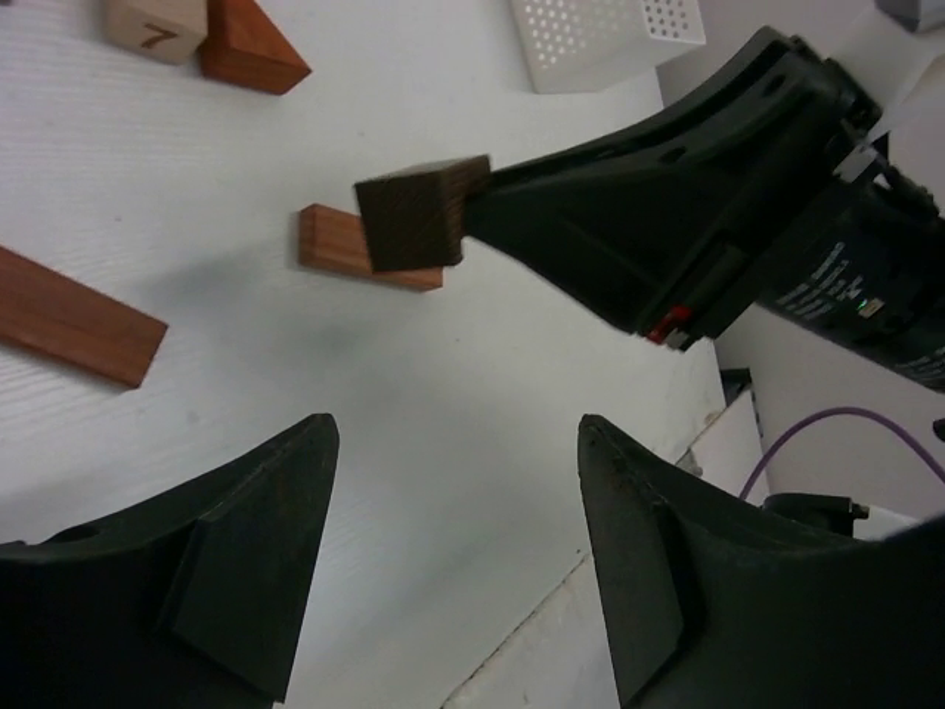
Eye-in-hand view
**Question:** Suppose the left side of the image were blacked out. Would the tan cube @ (166, 30) be hidden?
**Answer:** yes

**Question:** If the centre marker had to be moved to sit on the tan cube @ (166, 30), should the marker go left or right?
**Answer:** left

